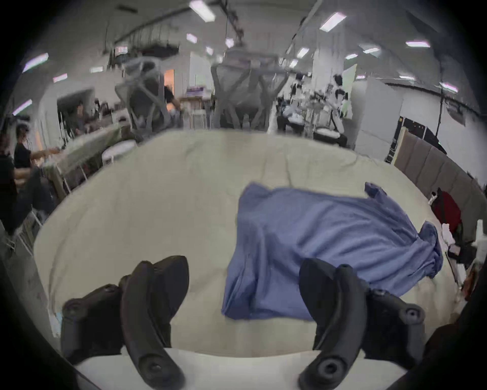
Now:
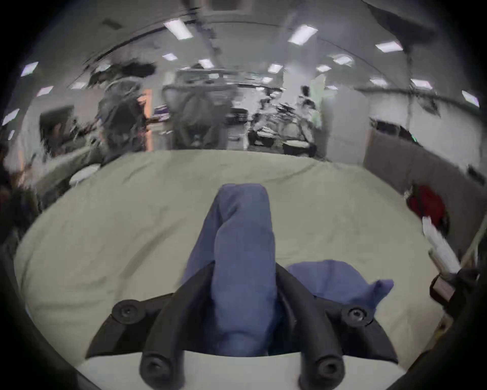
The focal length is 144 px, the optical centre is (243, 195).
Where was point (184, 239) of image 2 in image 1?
[291, 217]
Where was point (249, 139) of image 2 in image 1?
[277, 123]
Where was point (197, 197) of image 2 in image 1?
[281, 179]
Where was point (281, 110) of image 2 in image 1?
[314, 97]
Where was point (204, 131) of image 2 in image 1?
[251, 112]
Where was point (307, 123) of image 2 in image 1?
[339, 113]
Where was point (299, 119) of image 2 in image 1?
[331, 108]
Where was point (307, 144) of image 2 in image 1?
[338, 134]
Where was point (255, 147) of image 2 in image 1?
[285, 133]
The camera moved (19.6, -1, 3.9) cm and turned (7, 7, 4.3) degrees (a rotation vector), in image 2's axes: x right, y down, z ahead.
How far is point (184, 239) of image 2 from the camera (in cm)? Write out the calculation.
Same point in image 1: (291, 217)
Lens distortion: too large to triangulate
Estimated depth ≈ 27.2 cm
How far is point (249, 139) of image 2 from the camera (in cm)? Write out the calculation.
Same point in image 1: (277, 123)
Lens distortion: too large to triangulate
Estimated depth ≈ 344.2 cm
